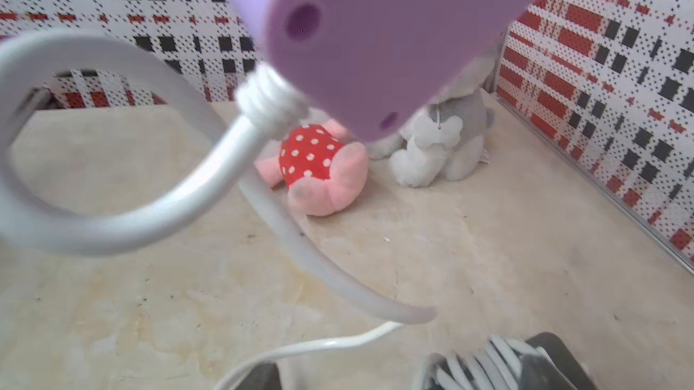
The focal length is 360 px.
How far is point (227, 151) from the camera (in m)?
0.07
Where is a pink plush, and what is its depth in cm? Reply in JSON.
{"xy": [319, 165], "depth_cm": 37.4}
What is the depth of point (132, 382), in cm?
25.3
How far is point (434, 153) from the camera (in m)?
0.42
